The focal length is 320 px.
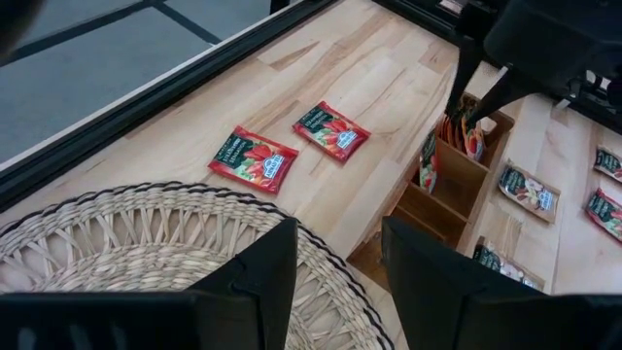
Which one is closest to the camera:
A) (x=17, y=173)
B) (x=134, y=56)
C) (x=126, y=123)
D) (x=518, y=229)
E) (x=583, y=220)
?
(x=17, y=173)

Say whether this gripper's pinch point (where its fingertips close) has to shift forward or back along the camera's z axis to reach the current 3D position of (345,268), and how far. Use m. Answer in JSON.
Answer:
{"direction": "forward", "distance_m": 0.174}

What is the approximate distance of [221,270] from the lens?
0.221 feet

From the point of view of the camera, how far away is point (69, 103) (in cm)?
135.5

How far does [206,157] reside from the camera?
1.063 feet

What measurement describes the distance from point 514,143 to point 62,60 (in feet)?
6.16

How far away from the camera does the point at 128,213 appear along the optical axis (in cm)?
27.1

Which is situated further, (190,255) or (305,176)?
(305,176)

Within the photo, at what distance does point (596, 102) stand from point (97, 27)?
2093 millimetres

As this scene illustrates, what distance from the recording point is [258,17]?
201.2cm

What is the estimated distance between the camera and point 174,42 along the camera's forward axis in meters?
1.71

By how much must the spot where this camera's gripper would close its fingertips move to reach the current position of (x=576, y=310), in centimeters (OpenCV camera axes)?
(2.1, -0.3, -7.3)

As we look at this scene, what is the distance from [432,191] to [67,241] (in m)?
0.35

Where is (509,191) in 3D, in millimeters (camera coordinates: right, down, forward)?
(240, 16, 382)

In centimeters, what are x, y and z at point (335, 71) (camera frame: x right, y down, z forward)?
(3.2, -15.1, 44.8)

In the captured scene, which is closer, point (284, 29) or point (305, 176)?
point (305, 176)

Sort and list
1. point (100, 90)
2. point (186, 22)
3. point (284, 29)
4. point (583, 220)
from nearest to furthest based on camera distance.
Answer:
point (583, 220)
point (284, 29)
point (100, 90)
point (186, 22)

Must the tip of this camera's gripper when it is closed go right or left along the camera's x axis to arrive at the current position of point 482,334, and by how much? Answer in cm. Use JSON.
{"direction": "right", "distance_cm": 1.9}

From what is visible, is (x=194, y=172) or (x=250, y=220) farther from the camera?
(x=194, y=172)

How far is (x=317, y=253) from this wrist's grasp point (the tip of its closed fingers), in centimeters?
18.3

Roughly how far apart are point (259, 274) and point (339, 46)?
47.6cm

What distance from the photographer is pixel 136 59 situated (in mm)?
1583

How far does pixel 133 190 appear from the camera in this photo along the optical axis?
11.19 inches

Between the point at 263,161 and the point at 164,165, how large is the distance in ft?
0.32

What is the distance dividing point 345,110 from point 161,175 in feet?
0.76

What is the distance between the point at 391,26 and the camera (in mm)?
547

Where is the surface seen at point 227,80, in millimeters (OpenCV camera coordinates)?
(-106, -122, 393)
